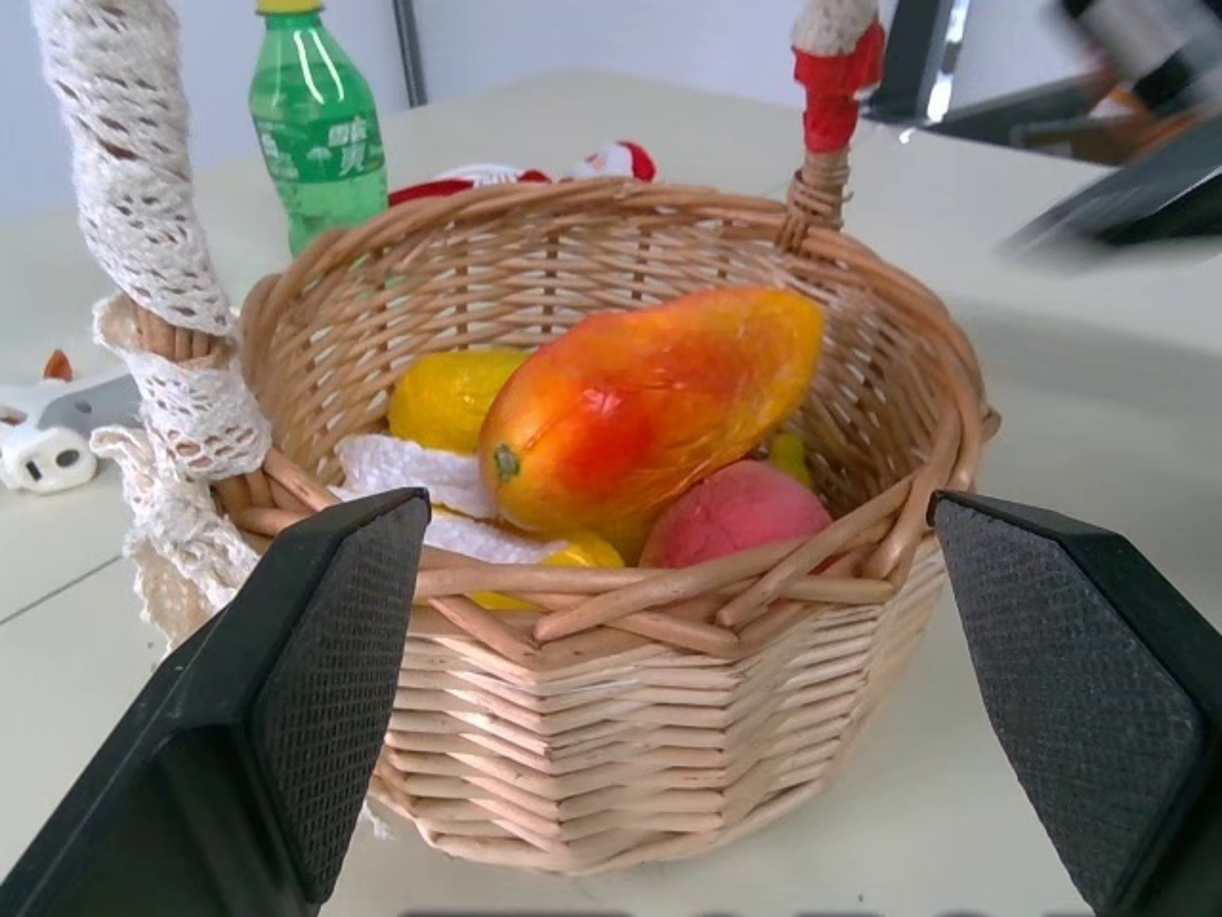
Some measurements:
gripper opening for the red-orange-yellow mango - 5.4 centimetres
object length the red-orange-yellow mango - 10.4 centimetres
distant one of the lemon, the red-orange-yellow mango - The lemon
